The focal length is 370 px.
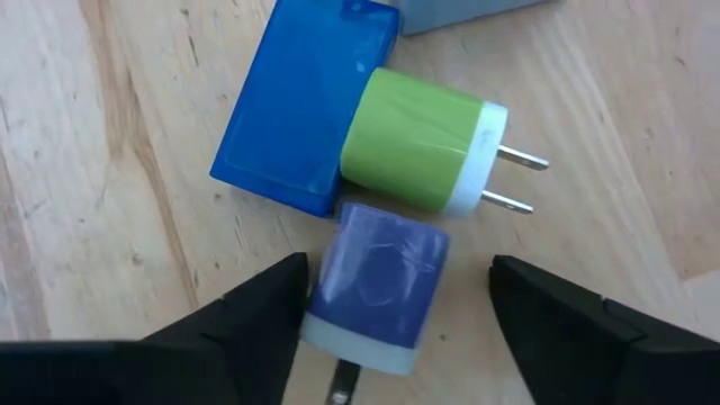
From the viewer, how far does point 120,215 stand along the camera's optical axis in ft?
0.369

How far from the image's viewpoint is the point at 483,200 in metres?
0.113

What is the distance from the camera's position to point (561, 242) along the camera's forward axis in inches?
4.41

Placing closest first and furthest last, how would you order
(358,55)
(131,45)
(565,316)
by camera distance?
(565,316) → (358,55) → (131,45)

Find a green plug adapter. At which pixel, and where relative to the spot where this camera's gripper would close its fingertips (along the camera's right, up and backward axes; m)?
(416, 142), offset (0.003, 0.033, 0.022)

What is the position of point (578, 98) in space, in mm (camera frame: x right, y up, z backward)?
(69, 34, -114)

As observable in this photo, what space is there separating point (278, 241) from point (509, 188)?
73mm

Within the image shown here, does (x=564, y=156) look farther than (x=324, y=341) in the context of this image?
Yes

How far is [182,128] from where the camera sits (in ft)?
0.373

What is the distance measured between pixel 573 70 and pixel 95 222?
15.8cm

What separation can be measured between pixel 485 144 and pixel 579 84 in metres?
0.055

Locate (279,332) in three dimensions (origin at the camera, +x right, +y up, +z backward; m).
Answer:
(-0.018, -0.029, -0.082)

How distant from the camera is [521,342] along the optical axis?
87 millimetres

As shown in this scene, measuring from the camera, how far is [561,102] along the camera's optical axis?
114 mm

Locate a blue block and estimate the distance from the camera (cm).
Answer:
(299, 107), 9.5 cm

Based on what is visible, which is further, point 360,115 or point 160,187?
point 160,187

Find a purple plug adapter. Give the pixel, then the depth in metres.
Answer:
(377, 280), 0.080 metres

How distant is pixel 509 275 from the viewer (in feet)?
0.302

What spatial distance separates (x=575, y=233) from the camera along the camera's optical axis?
0.368 feet
